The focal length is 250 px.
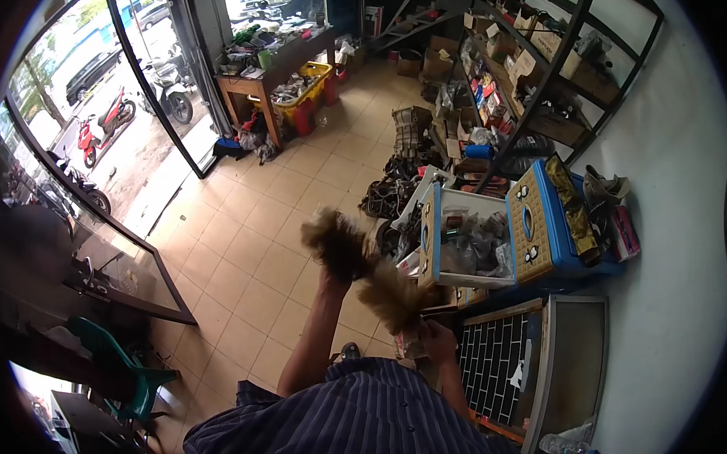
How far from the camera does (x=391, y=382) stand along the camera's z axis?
0.418 m

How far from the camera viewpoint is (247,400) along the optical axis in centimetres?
25.9

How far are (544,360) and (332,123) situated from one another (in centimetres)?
278.5

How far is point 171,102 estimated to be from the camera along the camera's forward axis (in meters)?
2.829

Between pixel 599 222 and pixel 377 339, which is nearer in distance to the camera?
pixel 599 222

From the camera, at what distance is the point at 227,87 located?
1655 mm

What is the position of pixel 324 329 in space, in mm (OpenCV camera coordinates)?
(-78, 205, 466)

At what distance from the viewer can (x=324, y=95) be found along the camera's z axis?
2.478 m

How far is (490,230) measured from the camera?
1019mm

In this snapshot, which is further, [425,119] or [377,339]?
[425,119]

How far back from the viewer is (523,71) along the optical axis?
0.924 meters

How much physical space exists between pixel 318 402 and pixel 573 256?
2.494 ft

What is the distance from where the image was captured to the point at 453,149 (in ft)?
5.889

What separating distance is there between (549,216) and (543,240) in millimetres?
80

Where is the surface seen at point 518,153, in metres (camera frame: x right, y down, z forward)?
(0.878, -0.410, 1.171)

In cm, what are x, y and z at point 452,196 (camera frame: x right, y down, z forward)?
(38.2, -12.8, 102.0)

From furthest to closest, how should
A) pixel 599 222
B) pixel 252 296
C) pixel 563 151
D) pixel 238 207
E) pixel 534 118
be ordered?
pixel 238 207 > pixel 252 296 > pixel 563 151 > pixel 534 118 > pixel 599 222

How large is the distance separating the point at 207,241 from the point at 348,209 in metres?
1.228

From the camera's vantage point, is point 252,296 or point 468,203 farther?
point 252,296

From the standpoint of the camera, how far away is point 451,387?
0.439m

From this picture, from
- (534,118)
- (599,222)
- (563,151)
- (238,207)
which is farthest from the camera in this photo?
(238,207)

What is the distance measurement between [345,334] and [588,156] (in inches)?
69.14

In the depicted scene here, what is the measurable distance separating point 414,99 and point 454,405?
2.973 meters
